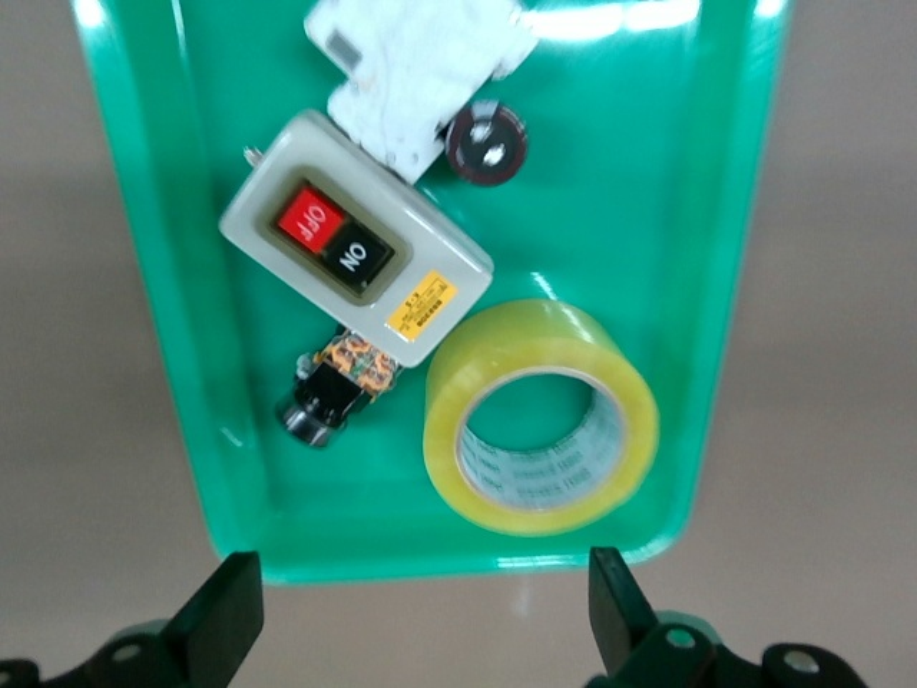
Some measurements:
Say how far the tool tip is from the green tray seen at (715, 287). In cm, please. Number only.
=> 18.3
Where does the tape seen at (542, 420) lie vertically with respect to the gripper's line of approach, according to the wrist camera? In cm, please.
=> up: 0.9
Figure out whether the tape seen at (542, 420) lies left or right of the hand.
=> right
The tape seen at (542, 420): still ahead of the fingertips after they advance 9.8 centimeters in the direction they face? (Y/N)
=> Y.
